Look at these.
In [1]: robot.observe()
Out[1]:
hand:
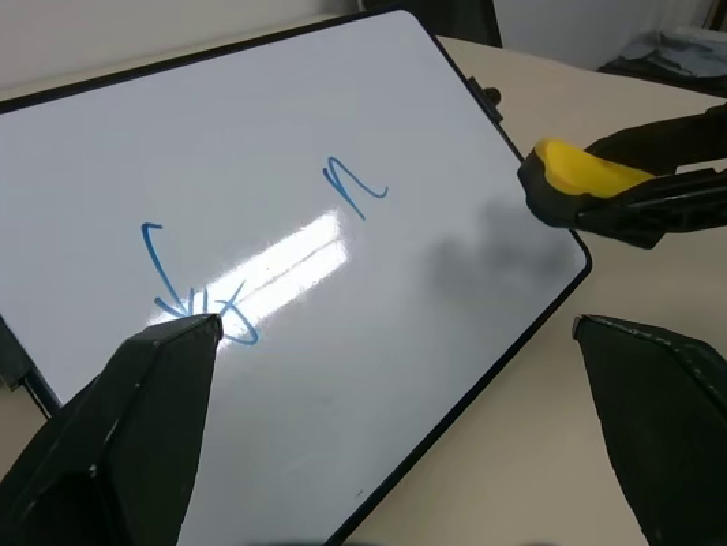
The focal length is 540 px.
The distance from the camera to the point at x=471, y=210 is 0.289 m.
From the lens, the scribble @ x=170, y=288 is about 0.193 m away.
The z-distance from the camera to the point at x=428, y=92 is 0.316 m.
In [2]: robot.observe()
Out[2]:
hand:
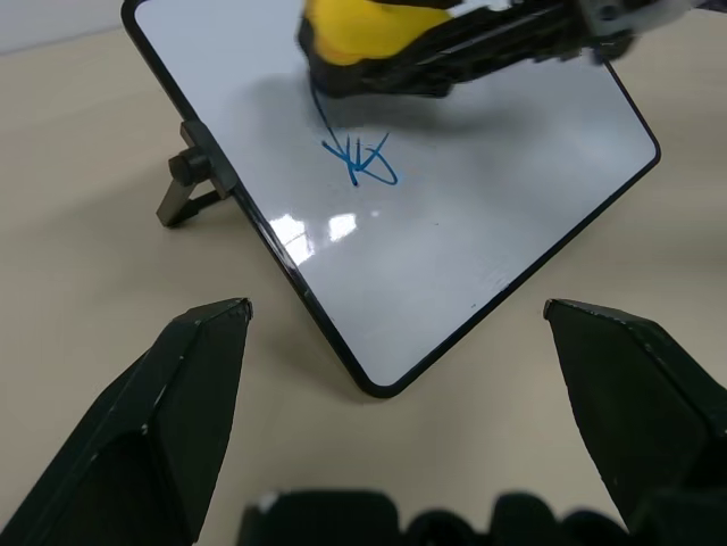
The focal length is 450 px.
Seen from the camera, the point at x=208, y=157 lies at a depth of 0.164 m.
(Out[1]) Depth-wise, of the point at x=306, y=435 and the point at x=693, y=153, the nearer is the point at x=306, y=435.
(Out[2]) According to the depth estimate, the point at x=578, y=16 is 0.157 m from the camera.
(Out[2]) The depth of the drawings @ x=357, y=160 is 0.207 m.
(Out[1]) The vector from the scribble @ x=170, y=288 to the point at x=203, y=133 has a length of 0.072 m.
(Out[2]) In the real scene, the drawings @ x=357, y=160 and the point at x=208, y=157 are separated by 0.070 m, point to point.
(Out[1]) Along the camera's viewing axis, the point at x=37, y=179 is 0.182 m out.
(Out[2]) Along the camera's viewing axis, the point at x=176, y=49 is 0.181 m out.
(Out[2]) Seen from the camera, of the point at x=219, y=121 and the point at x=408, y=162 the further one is the point at x=408, y=162.
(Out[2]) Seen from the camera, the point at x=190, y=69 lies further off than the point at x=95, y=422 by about 0.122 m.
